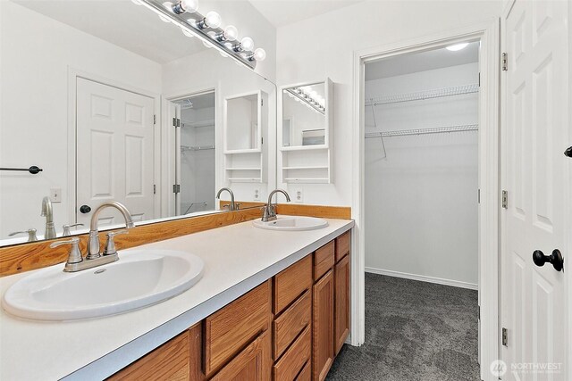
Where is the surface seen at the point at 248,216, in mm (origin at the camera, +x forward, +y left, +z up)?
(2020, 281, -192)

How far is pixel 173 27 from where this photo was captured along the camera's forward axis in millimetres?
1453

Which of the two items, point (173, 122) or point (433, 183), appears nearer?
point (173, 122)

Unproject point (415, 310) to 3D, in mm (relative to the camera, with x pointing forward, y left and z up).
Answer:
(2416, -1144, -1069)

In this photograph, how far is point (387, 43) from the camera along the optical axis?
1884mm

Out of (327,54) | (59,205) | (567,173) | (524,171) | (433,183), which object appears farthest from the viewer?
(433,183)

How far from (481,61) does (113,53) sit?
1971 mm

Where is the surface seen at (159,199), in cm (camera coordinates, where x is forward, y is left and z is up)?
(135, 63, -4)

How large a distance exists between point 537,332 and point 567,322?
319 millimetres

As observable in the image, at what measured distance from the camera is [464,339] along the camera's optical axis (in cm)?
198

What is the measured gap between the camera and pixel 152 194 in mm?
1322

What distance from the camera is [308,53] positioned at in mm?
2172

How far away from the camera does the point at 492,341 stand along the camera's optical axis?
5.26 ft

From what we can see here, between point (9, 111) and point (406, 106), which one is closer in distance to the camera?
point (9, 111)

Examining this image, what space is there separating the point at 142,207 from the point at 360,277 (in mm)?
1507

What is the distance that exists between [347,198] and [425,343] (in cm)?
116

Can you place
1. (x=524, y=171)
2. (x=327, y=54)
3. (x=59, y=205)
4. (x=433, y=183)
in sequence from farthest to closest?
(x=433, y=183) > (x=327, y=54) > (x=524, y=171) > (x=59, y=205)

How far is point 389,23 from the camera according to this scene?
74.1 inches

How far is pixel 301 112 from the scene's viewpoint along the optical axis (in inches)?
85.4

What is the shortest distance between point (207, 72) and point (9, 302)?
1.44 meters

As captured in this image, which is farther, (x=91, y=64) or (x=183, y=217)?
(x=183, y=217)

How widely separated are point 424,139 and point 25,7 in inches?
128

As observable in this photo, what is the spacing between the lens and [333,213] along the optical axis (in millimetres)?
2047
